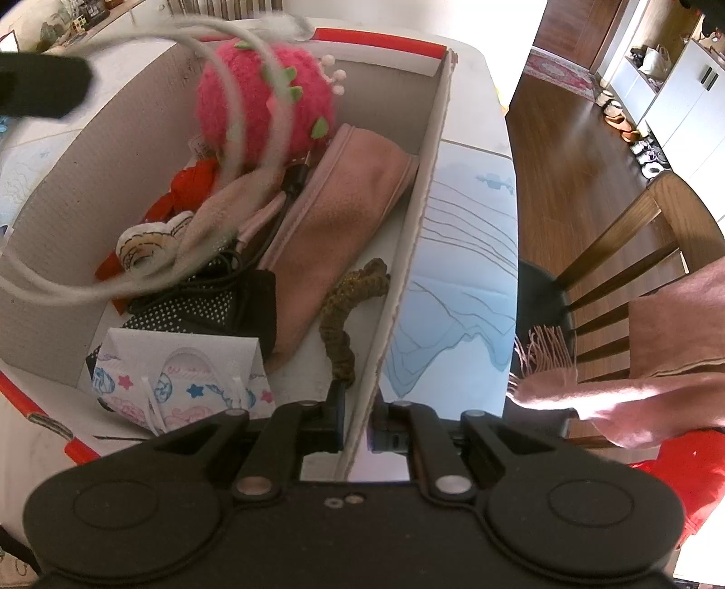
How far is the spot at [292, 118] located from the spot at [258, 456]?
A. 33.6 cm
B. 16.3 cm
B. 16.3 cm

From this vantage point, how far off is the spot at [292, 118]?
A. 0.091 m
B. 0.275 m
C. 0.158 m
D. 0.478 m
C. 0.158 m

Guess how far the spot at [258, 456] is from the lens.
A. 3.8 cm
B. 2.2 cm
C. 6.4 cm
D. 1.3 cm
C. 6.4 cm

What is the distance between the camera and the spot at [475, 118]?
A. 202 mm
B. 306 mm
B. 306 mm

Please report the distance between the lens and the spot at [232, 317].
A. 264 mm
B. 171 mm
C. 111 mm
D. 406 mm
B. 171 mm

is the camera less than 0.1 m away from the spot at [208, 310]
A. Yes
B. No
B. No

